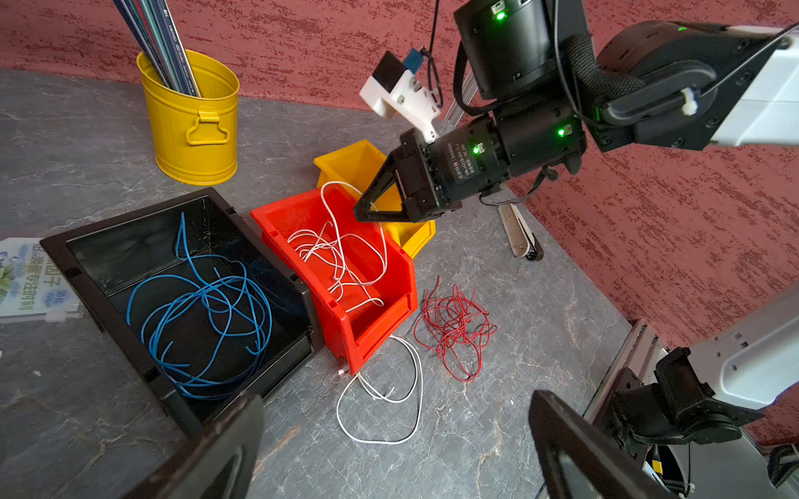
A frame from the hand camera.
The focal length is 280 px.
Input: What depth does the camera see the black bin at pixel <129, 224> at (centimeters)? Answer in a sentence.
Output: From the viewpoint of this photo, the black bin at pixel <129, 224> is 22.8cm away.
